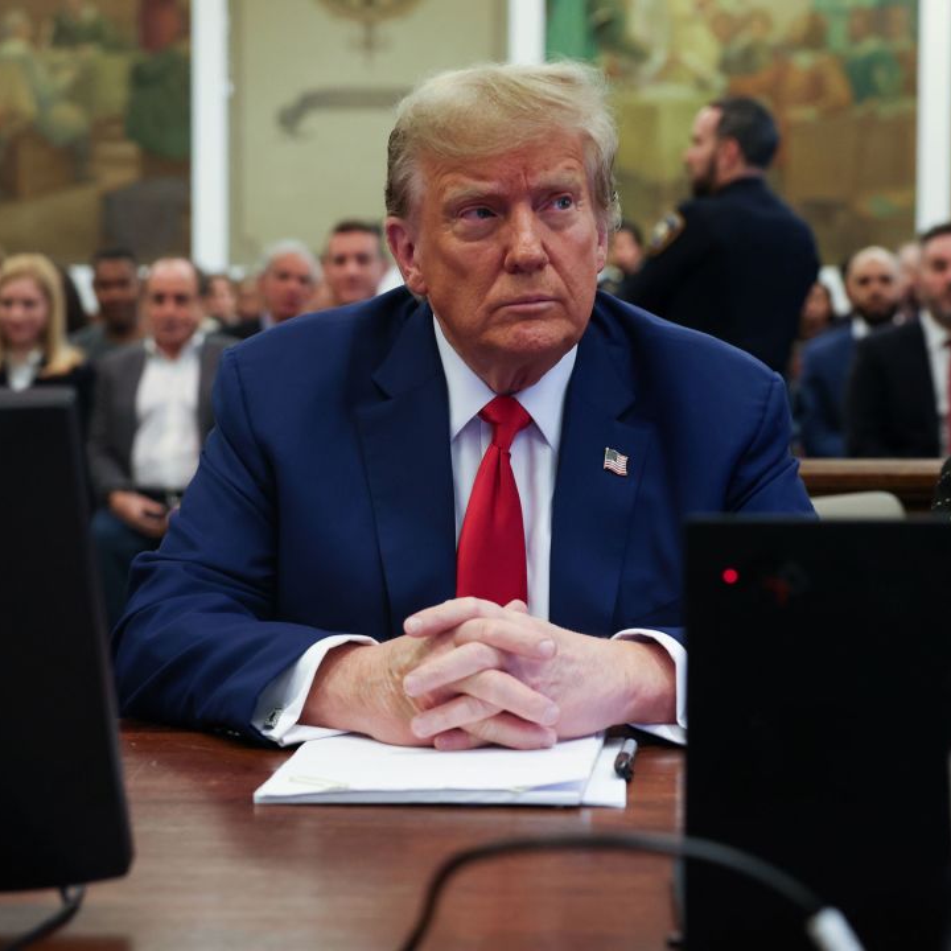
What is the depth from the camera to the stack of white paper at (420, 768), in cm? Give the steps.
Opposite edges: (270, 775), (625, 778)
Real size parallel to the image plane: about 31.2 cm
Apparent size = sqrt((625 - 270)^2 + (778 - 775)^2) = 355 px
Focal length: about 1820 px
Depth = focal length * real size / apparent size = 1820 * 31.2 / 355 = 160.0 cm
